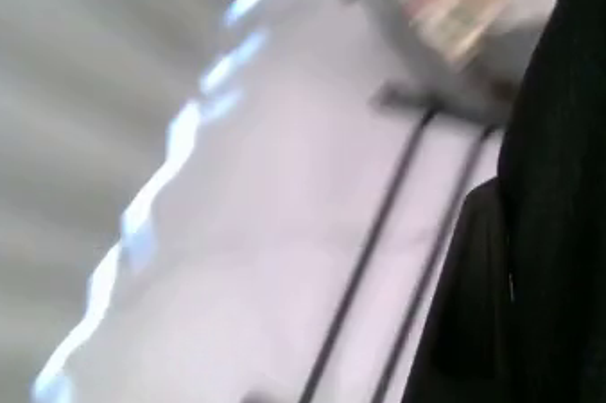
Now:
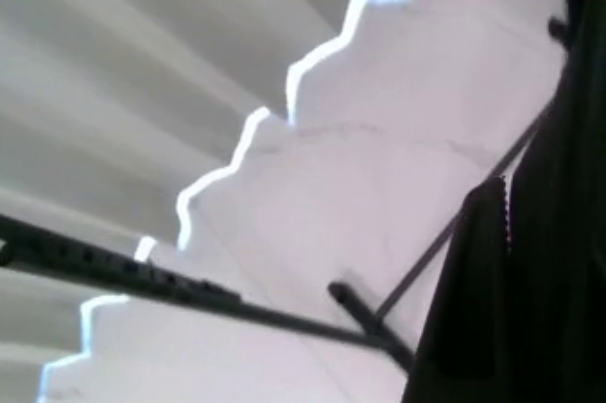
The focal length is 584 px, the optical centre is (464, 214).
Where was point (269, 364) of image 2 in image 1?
out of view
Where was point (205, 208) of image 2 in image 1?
[83, 367]
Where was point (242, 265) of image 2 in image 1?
out of view
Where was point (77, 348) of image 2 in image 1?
out of view
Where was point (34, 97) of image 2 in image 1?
out of view
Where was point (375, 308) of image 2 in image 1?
out of view
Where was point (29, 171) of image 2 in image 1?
out of view
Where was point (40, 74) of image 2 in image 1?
out of view
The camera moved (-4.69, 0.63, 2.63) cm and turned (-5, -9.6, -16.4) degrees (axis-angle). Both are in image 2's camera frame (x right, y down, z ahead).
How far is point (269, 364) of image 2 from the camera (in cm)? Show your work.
In image 1: out of view, so can't triangulate
Estimated depth: about 121.9 cm
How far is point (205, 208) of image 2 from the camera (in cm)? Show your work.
In image 1: (83, 367)
Lens distortion: too large to triangulate
Estimated depth: about 142.8 cm
